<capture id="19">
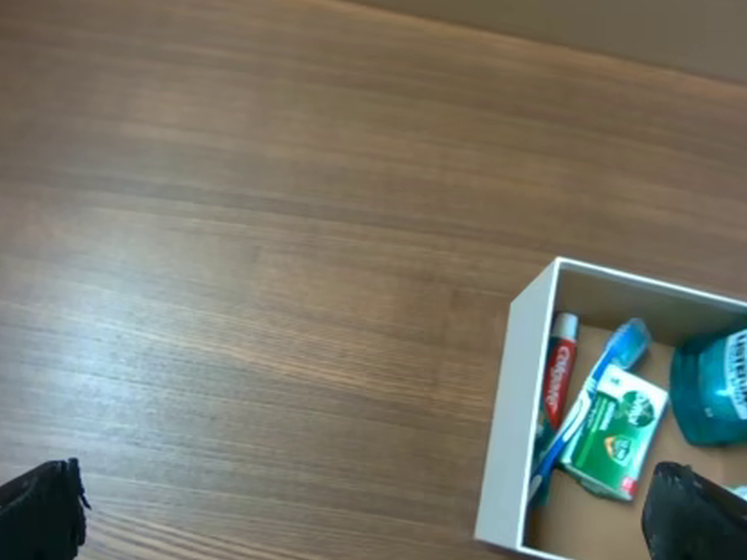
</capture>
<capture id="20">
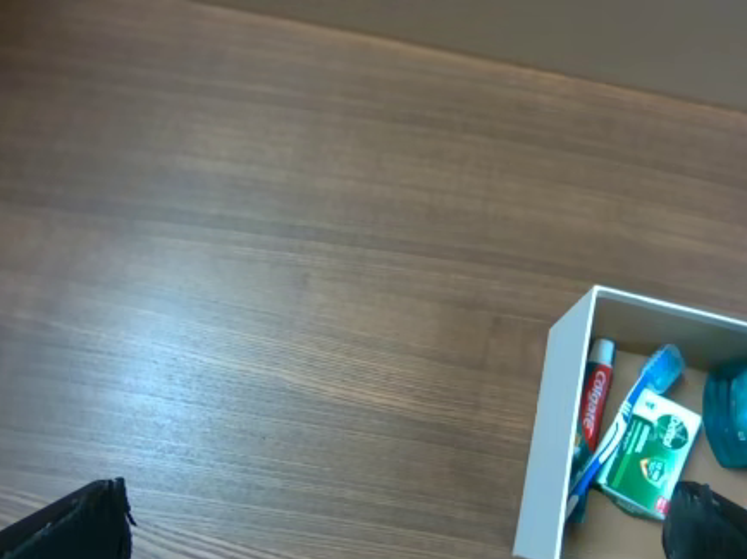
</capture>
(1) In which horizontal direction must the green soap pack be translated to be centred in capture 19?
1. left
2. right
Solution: 1
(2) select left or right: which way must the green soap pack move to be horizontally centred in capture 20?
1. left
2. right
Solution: 1
